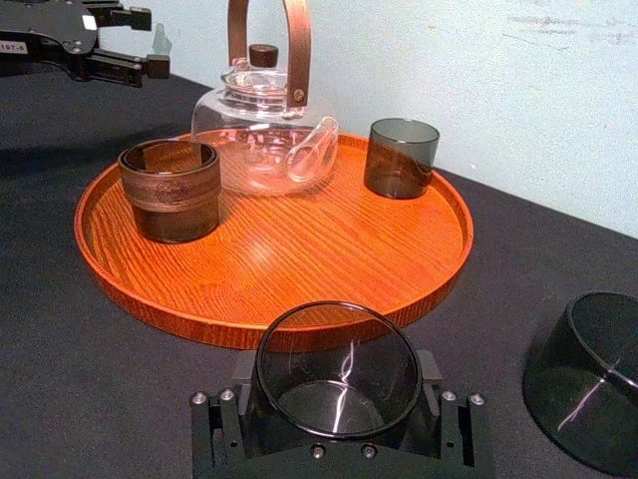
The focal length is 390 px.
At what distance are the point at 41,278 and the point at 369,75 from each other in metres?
0.409

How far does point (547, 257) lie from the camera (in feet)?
1.061

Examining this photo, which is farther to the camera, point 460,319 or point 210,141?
point 210,141

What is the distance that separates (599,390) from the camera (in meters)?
0.166

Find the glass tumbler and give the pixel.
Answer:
(337, 368)

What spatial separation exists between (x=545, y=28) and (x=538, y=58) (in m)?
0.024

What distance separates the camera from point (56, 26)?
0.306m

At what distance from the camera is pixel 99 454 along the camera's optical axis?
17.3cm

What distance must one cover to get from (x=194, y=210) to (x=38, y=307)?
115mm

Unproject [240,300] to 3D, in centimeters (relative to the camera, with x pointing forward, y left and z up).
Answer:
(25.5, 5.2, -3.6)

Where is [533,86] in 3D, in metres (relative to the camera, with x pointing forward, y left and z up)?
(0.375, -0.205, 0.153)

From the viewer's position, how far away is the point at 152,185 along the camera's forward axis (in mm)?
265

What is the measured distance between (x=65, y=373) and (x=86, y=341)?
2.2cm

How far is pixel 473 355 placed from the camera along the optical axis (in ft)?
0.765

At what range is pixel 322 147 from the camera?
33.8cm

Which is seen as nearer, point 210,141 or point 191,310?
point 191,310

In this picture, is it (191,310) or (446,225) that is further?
(446,225)

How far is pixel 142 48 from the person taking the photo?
2.590 feet
